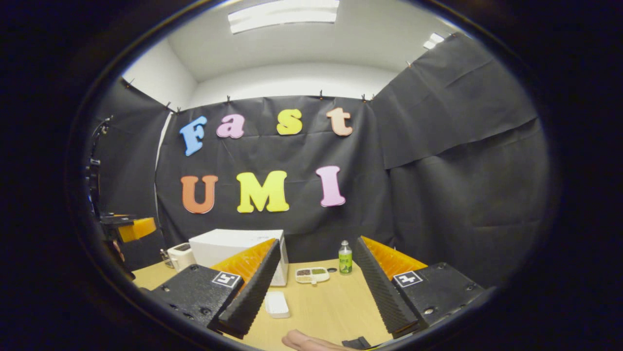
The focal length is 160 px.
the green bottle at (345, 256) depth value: 59.7 centimetres
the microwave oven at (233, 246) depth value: 52.2 centimetres
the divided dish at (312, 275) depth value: 61.9 centimetres
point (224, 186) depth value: 95.0 centimetres
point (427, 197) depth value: 63.8 centimetres
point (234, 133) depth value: 103.1 centimetres
